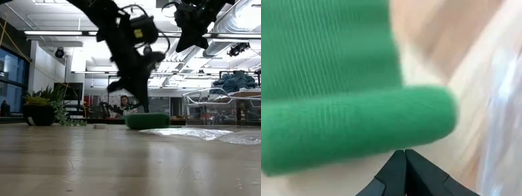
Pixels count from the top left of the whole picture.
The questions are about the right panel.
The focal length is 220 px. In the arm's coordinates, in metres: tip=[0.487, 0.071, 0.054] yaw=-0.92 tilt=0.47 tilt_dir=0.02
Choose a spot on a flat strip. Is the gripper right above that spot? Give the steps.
Flat strip: at (310, 46)
Spot straight below the gripper: (379, 150)
Offset right in the image ≈ -0.049 m
Offset up in the image ≈ 0.068 m
Image right, in the arm's axes = (cos(yaw), sin(yaw)) = (cos(-0.92), sin(-0.92)) = (0.606, -0.796)
Image up, in the arm's axes = (-sin(yaw), cos(yaw)) = (0.796, 0.606)
Move = offset right × image right + offset up × image up = -0.049 × (0.606, -0.796) + 0.068 × (0.796, 0.606) = (0.024, 0.080) m
Target = tip + move = (0.487, 0.071) + (0.024, 0.080) = (0.511, 0.151) m
Length of the move = √(0.024² + 0.080²) = 0.084 m
Lined up (within 0.02 m)? 0.084 ≥ 0.02, so no
